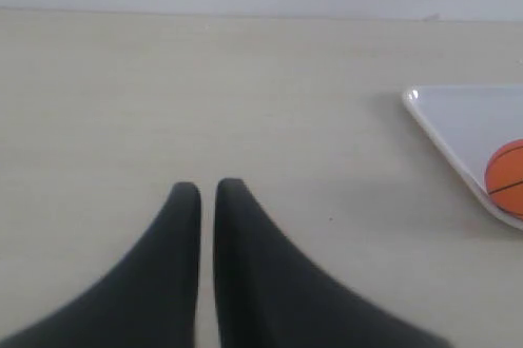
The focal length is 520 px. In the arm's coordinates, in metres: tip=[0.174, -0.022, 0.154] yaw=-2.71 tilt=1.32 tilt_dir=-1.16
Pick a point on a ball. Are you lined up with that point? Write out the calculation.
Ball: at (517, 180)
Where the gripper would land if lowered vertically: below the image
Error right in the image ≈ 0.236 m
Error up in the image ≈ 0.201 m
Image right, in the arm's axes = (cos(yaw), sin(yaw)) = (cos(-2.71), sin(-2.71)) = (-0.908, -0.418)
Image up, in the arm's axes = (-sin(yaw), cos(yaw)) = (0.418, -0.908)
Move = error right · image right + error up · image up = 0.236 · (-0.908, -0.418) + 0.201 · (0.418, -0.908) = (-0.130, -0.281) m
New position = tip + move = (0.174, -0.022) + (-0.130, -0.281) = (0.044, -0.303) m
Length of the move = √((-0.130)² + (-0.281)²) = 0.310 m
Lined up (within 0.02 m)? 0.310 ≥ 0.02, so no
